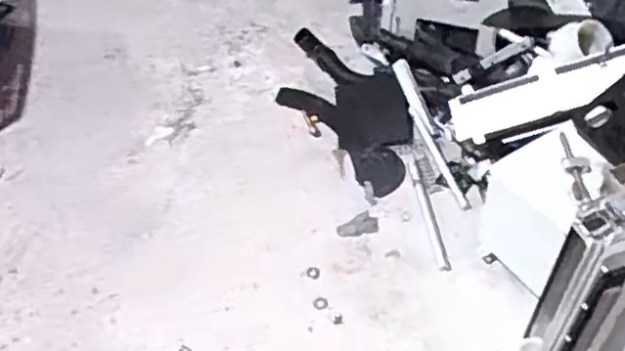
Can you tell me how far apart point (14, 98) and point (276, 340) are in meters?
0.787

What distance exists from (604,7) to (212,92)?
2.703 feet

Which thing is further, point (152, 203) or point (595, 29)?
point (152, 203)

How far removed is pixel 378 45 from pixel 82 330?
0.855 metres

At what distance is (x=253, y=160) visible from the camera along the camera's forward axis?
126.4cm

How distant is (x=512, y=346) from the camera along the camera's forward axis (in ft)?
3.137

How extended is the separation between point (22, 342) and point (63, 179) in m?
0.336

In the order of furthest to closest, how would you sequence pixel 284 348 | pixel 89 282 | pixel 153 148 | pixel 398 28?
pixel 398 28
pixel 153 148
pixel 89 282
pixel 284 348

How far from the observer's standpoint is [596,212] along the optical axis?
71.3cm

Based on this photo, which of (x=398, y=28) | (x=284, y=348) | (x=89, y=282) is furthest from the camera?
(x=398, y=28)

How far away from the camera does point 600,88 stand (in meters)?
1.057

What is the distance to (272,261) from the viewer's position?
1.121 meters

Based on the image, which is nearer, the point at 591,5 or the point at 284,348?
the point at 284,348

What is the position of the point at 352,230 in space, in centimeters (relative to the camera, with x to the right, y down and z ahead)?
(7.2, 9.7, 115.9)

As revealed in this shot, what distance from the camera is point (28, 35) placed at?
62.10 inches

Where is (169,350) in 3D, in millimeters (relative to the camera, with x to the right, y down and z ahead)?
(-219, 272, 1044)

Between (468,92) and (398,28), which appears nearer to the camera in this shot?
(468,92)

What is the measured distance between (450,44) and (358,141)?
0.341m

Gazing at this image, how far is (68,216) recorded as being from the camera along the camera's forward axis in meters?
1.246

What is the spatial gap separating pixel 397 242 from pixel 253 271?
251mm

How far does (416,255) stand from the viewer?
1116 millimetres

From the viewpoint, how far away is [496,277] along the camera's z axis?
1.053 meters

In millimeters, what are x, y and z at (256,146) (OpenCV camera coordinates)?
(-105, -56, 1282)
